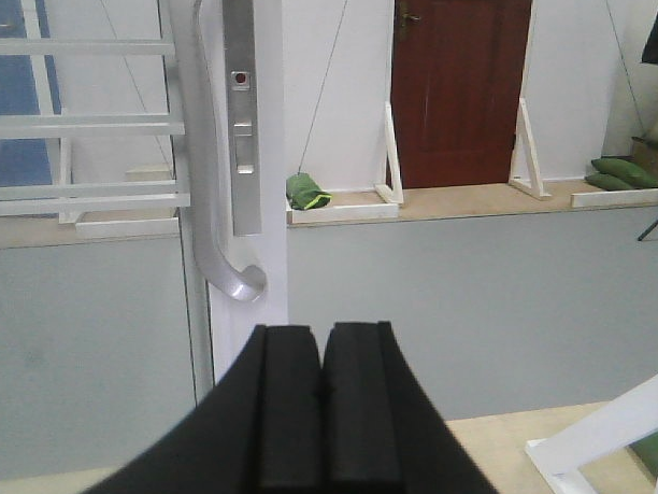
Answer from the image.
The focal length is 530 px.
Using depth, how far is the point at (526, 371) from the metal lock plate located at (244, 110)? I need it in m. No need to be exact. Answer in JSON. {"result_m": 1.47}
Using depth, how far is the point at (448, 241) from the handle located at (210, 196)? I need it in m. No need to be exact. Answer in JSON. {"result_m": 2.30}
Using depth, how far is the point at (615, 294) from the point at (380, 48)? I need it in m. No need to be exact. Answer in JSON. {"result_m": 1.79}
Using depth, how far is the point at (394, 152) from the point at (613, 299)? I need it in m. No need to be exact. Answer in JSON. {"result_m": 1.44}
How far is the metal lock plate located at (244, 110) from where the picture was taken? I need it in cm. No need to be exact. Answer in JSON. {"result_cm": 45}
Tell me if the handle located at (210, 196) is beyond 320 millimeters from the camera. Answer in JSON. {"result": true}
